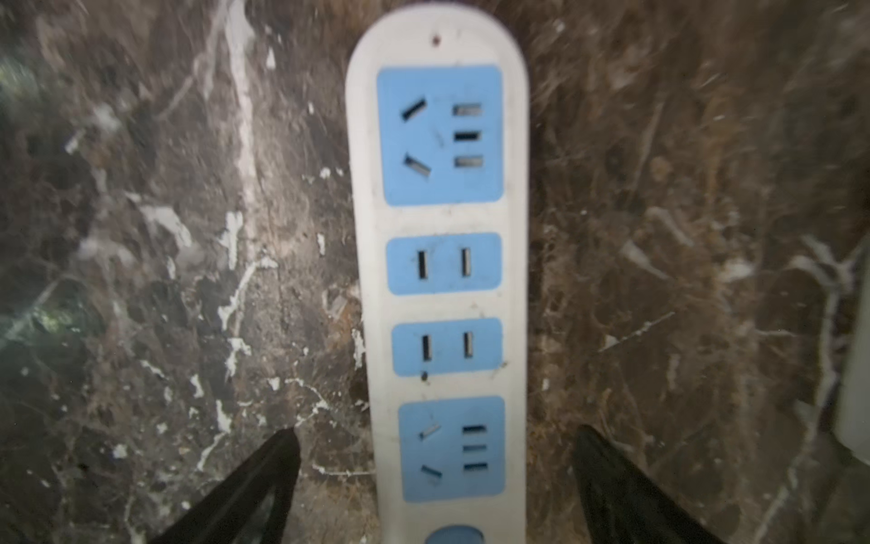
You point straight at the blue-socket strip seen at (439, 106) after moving 0.1 inches to the right and 3.4 inches up.
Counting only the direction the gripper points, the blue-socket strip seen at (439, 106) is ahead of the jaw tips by 1.2 inches.
